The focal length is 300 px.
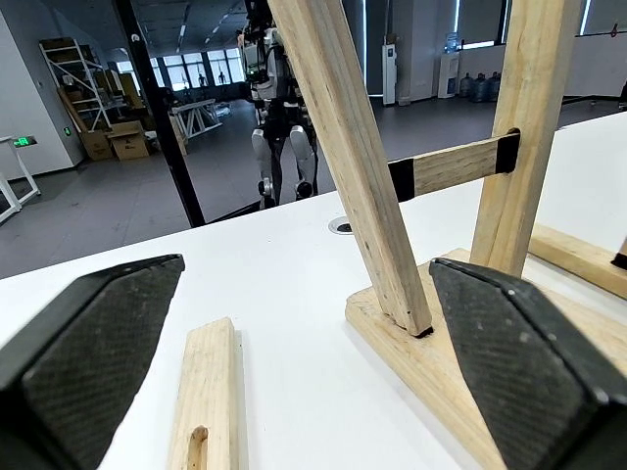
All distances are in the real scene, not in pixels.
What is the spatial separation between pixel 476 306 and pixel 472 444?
0.426 feet

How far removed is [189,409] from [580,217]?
1.528 feet

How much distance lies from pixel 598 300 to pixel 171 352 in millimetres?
366

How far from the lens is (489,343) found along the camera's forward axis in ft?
0.218

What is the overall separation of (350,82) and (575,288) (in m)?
0.275

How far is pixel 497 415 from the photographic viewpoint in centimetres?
6.4

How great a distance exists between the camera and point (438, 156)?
0.613 ft

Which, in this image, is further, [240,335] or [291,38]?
[240,335]

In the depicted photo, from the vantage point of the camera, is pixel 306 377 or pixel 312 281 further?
pixel 312 281

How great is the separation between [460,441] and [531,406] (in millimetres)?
143

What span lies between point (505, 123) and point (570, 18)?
66mm

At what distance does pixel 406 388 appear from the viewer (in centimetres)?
20.1

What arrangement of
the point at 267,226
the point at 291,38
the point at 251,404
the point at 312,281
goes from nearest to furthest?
the point at 291,38 < the point at 251,404 < the point at 312,281 < the point at 267,226

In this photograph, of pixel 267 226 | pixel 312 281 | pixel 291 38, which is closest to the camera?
pixel 291 38

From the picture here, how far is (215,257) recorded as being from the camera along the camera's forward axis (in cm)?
38.8

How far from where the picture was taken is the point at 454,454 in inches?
6.50

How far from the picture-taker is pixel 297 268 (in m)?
0.344

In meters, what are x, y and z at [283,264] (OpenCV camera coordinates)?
(-0.037, 0.017, 0.354)

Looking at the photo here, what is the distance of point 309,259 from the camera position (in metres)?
0.358

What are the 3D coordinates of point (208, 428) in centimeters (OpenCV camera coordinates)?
(-6.2, 10.3, 17.3)

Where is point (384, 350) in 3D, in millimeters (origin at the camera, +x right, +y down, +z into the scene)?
(51, 72, 214)

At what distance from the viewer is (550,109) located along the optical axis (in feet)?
0.642
